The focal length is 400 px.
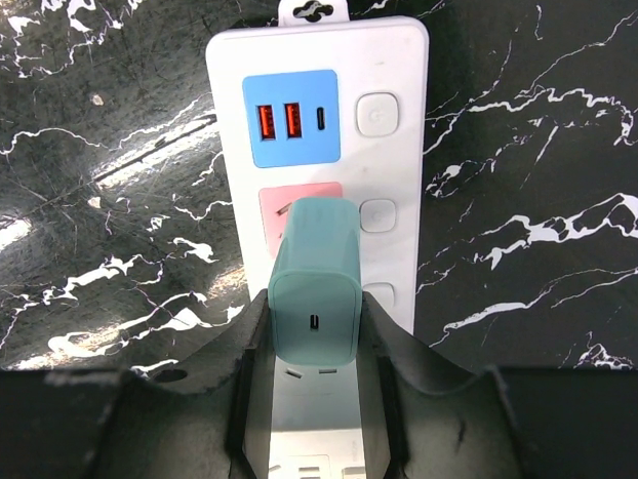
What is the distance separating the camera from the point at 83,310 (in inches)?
8.83

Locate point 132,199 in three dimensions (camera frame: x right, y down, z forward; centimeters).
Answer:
(-9.0, -1.9, 19.4)

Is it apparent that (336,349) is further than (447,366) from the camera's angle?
Yes

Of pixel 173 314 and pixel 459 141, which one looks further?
pixel 173 314

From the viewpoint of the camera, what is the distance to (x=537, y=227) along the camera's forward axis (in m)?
0.207

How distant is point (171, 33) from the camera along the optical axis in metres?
0.161

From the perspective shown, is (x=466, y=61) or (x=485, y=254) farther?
(x=485, y=254)

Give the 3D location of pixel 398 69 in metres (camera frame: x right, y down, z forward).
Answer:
(0.028, -0.060, 0.141)

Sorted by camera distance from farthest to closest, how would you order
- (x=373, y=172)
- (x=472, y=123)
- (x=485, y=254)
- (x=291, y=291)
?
(x=485, y=254) → (x=472, y=123) → (x=373, y=172) → (x=291, y=291)

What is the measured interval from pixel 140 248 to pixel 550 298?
0.230 meters

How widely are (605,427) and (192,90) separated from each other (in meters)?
0.178

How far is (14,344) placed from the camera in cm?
23.5

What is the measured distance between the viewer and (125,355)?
241 millimetres

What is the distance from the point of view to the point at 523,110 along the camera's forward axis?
0.588 feet

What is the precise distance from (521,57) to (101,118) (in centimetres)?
18.3

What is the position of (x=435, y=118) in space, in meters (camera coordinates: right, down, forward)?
(0.052, -0.054, 0.180)

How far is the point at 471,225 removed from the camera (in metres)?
0.206

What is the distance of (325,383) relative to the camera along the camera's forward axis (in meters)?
0.171

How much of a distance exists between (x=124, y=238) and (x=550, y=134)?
0.212m

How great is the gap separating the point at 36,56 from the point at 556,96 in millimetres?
221

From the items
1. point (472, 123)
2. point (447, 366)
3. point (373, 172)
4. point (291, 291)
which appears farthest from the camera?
point (472, 123)

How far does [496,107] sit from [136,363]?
0.797 ft

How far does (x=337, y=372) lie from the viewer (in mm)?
174
